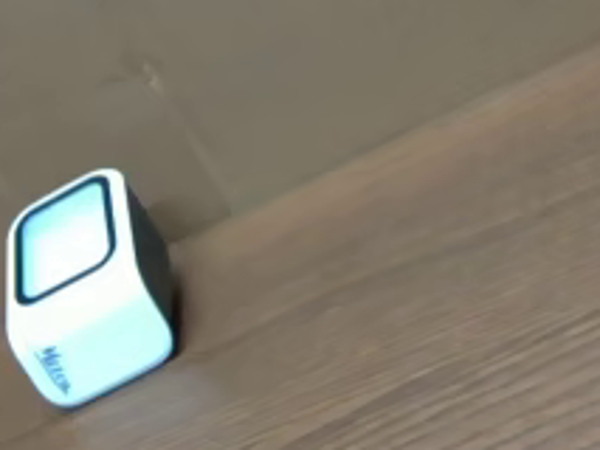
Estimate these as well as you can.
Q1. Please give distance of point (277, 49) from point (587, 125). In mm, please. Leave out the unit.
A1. 210

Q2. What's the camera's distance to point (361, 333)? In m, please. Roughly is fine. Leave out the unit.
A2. 0.47

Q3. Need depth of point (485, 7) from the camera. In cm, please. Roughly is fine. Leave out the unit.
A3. 60

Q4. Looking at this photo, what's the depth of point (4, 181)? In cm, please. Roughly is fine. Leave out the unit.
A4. 67

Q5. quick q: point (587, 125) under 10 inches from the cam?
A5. No.

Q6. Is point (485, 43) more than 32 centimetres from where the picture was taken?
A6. Yes.

